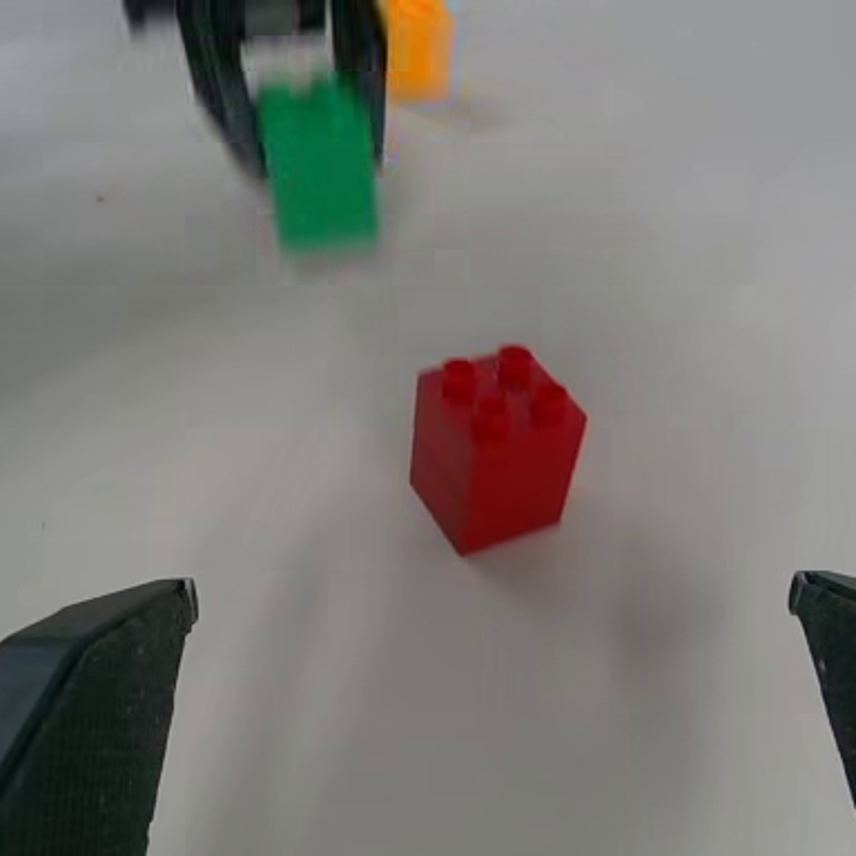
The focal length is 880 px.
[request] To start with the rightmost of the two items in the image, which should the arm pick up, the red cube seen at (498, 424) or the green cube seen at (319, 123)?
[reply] The red cube.
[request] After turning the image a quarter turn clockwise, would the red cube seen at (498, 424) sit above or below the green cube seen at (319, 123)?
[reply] Below.
